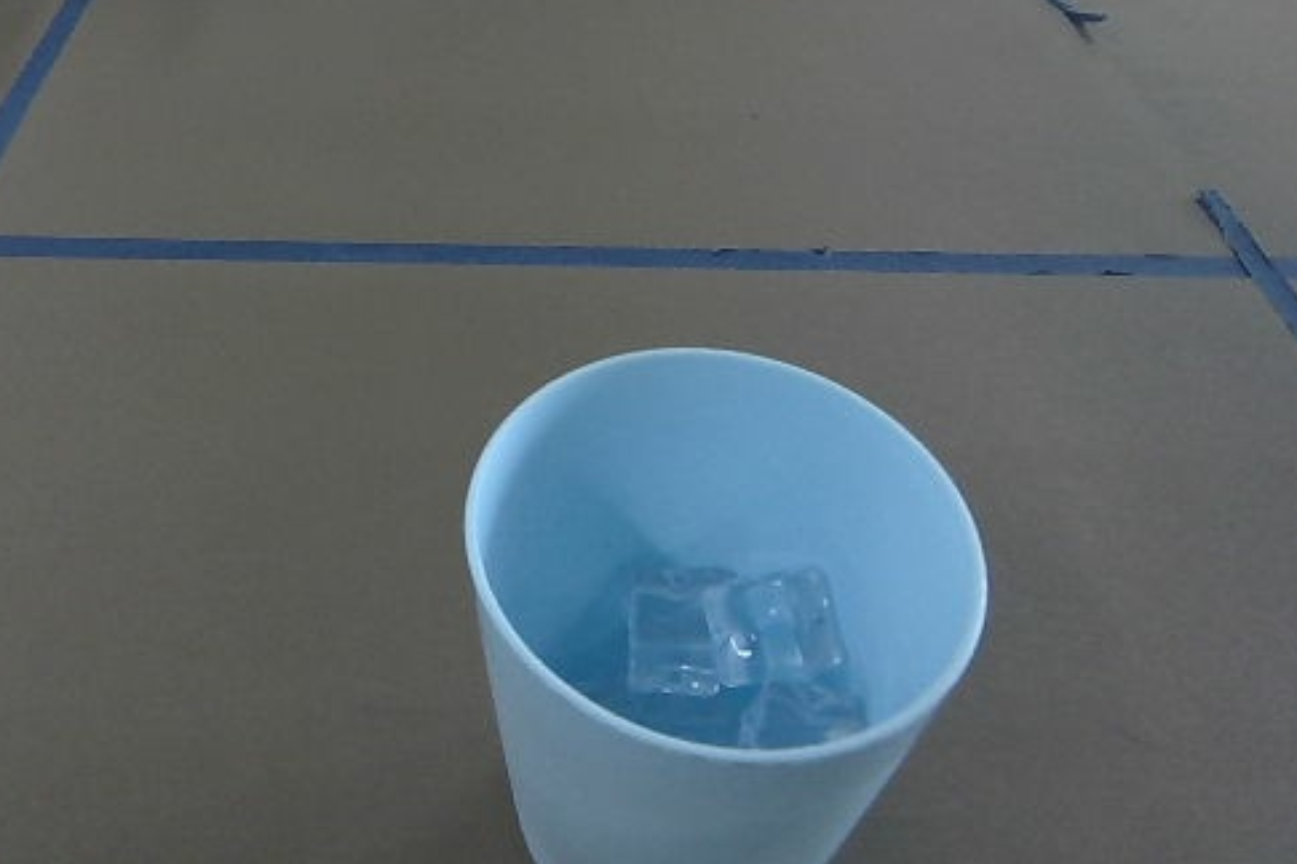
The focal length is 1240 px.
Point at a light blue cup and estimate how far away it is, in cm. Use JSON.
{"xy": [688, 456], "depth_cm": 22.2}
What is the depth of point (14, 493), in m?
0.296
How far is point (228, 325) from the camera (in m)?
0.345
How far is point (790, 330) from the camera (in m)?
0.351
